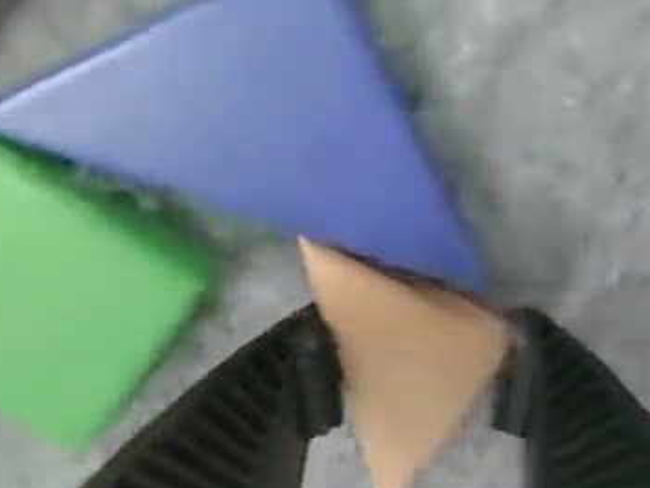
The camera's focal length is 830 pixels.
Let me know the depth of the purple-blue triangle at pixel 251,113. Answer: approximately 102 millimeters
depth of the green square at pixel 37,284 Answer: approximately 115 millimeters
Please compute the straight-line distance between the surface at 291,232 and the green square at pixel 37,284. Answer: approximately 34 millimeters
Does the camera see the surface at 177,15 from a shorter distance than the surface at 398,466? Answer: yes
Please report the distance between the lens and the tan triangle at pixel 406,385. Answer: approximately 117 millimeters
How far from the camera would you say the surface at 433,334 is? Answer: approximately 113 millimeters
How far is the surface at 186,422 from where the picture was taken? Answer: approximately 102 millimeters
